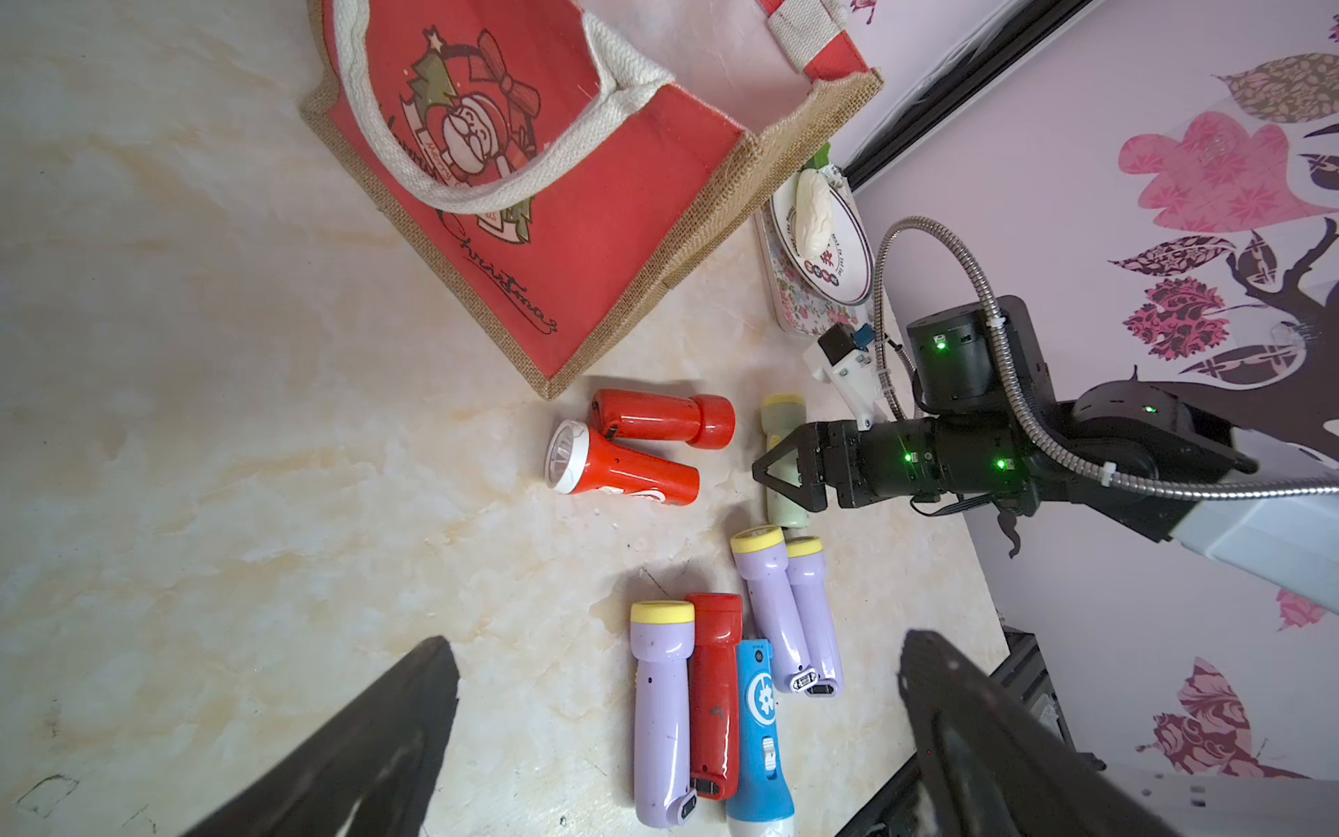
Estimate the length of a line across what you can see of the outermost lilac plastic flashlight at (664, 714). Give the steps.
Physical size ≈ 3.6 cm
Edges: (635, 715), (688, 714)
Size in the image = √((688 - 635)² + (715 - 714)²) = 53 px
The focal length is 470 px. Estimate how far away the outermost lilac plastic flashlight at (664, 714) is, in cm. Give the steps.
Distance = focal length × physical size / size in the image = 470 × 3.6 / 53 = 31.9 cm
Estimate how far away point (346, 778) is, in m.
0.07
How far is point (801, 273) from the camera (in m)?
0.57
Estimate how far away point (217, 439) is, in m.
0.25
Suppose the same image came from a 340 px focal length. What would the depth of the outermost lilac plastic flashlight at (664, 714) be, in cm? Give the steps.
Distance = focal length × physical size / size in the image = 340 × 3.6 / 53 = 23.1 cm
